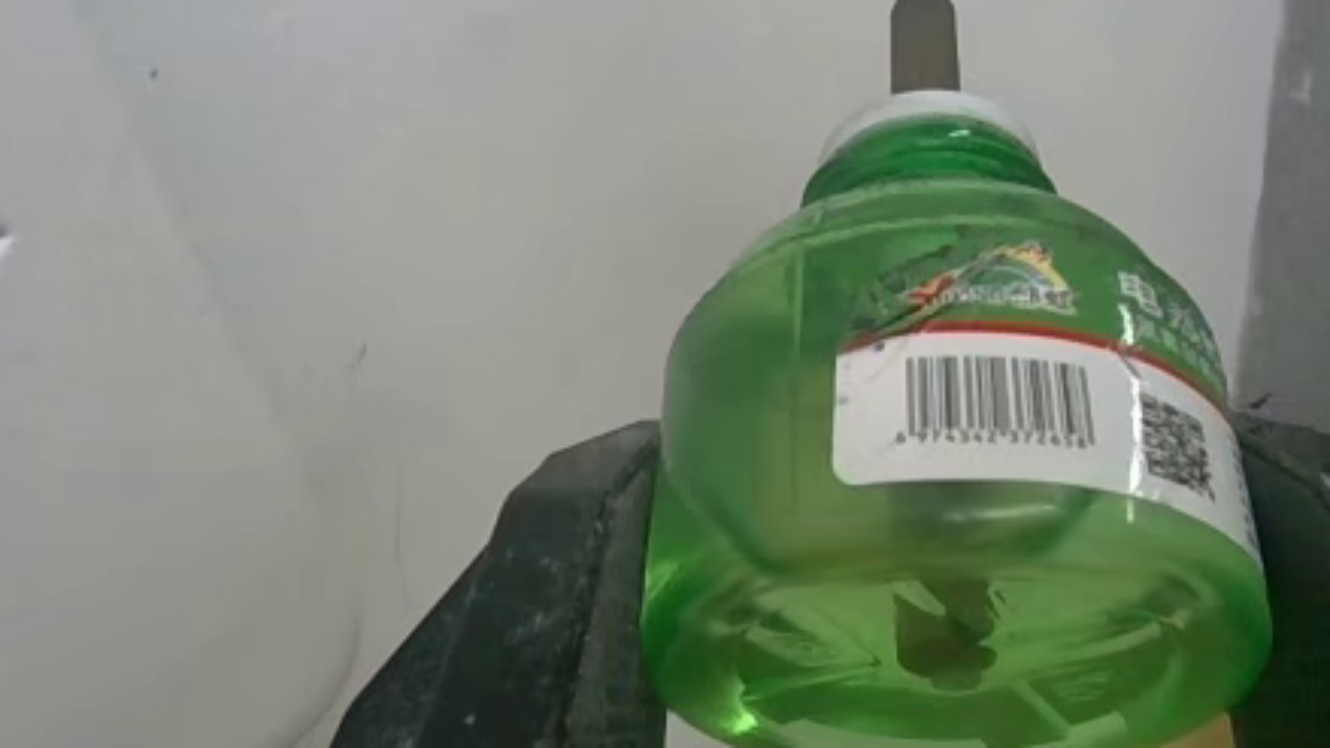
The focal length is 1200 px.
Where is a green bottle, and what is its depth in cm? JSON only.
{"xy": [952, 546], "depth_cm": 6.9}
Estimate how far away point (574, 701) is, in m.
0.064
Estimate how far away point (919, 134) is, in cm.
10.6
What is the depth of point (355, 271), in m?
0.188
